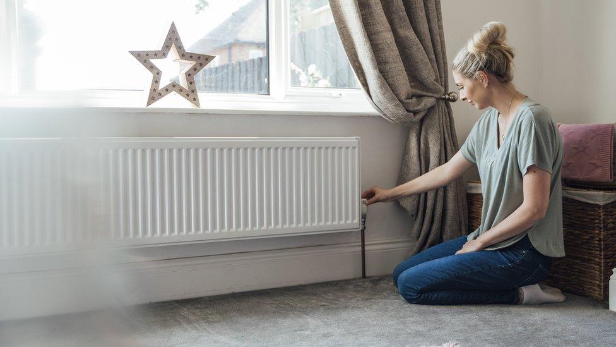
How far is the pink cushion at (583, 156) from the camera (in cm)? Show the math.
Endpoints: (587, 123), (587, 181)
True span ≈ 20.2 cm
Span in pixels = 181 - 123 = 58 px
Focal length ≈ 550 px
Depth = focal length * true span / span in pixels = 550 * 20.2 / 58 = 191.6 cm
